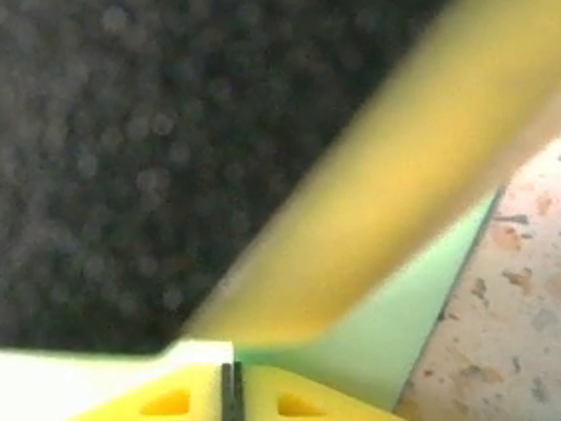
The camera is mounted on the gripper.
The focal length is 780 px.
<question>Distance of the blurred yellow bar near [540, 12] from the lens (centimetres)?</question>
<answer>2.2 cm</answer>
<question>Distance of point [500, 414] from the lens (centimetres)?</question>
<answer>8.5 cm</answer>
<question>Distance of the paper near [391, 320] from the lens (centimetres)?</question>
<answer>8.8 cm</answer>
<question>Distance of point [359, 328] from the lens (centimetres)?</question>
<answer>9.1 cm</answer>
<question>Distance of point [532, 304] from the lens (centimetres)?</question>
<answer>8.1 cm</answer>
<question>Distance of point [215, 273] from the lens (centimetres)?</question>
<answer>2.4 cm</answer>
